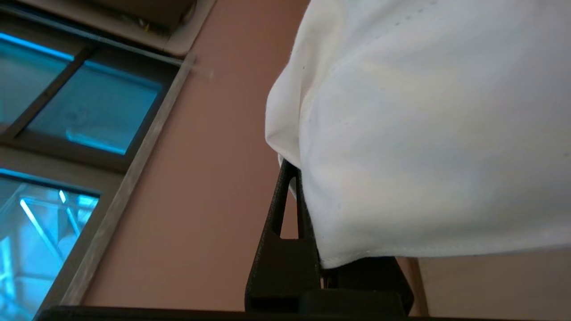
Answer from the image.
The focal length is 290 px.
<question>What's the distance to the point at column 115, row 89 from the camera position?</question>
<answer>Roughly 42 in.</answer>
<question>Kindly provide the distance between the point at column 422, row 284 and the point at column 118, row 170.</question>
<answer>Roughly 43 in.</answer>
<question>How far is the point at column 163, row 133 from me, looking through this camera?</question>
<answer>Roughly 40 in.</answer>
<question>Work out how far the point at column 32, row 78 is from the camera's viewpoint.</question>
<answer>Roughly 38 in.</answer>
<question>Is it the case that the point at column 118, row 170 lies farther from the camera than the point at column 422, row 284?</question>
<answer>No.</answer>
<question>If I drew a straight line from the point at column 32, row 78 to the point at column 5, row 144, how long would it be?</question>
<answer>Roughly 11 in.</answer>
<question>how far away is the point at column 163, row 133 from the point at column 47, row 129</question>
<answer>Roughly 13 in.</answer>
